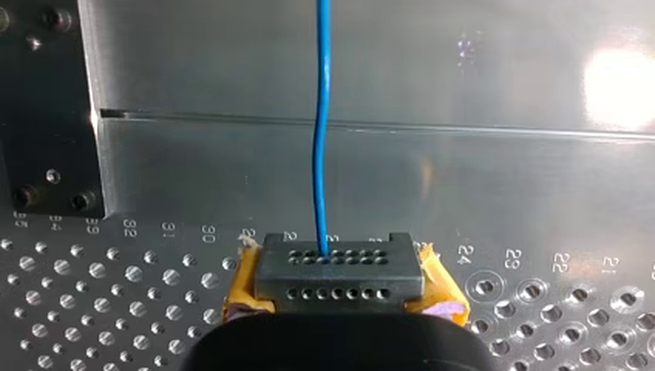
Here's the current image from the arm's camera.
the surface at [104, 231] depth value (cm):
23.1
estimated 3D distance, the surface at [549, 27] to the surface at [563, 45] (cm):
0.9
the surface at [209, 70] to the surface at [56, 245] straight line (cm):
12.4
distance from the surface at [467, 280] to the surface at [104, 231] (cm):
17.6
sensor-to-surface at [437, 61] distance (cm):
18.5
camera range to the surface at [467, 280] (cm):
21.0
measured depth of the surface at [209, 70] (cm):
20.0
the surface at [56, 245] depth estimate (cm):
23.8
